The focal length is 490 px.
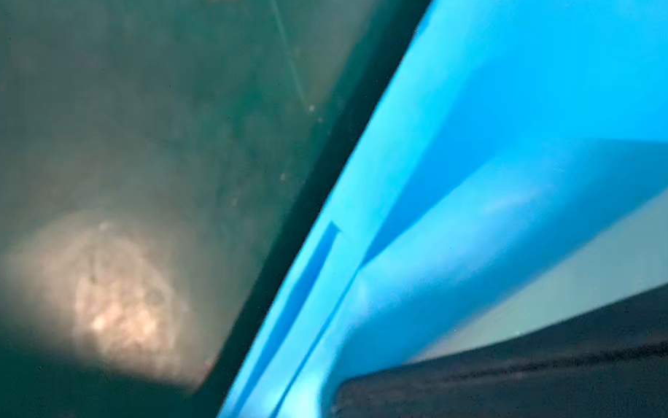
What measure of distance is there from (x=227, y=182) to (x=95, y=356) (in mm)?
27

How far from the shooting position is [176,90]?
6.0cm

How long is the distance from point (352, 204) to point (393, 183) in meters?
0.011

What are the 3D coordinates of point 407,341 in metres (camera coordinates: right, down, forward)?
(0.016, 0.028, 0.113)

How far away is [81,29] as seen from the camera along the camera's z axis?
5.1 cm

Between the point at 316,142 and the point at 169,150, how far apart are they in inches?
1.02

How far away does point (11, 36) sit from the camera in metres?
0.046

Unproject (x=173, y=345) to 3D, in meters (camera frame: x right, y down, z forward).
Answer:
(-0.024, 0.018, 0.071)

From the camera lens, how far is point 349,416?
0.095 meters

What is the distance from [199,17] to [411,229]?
59 millimetres

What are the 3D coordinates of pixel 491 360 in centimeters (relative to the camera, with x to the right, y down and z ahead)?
(2.8, 2.6, 9.3)

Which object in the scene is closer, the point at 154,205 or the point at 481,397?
the point at 154,205

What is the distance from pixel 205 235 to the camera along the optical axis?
0.069m

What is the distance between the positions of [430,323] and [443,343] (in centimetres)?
1.1

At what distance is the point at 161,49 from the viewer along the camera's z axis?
57 mm

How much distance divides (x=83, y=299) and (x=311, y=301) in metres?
0.039

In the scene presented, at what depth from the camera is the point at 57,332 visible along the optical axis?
2.29 inches

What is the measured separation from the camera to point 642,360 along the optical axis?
81 millimetres

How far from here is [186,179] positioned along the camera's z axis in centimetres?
6.5

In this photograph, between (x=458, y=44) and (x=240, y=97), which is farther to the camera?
(x=458, y=44)

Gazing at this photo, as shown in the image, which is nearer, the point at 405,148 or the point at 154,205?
the point at 154,205
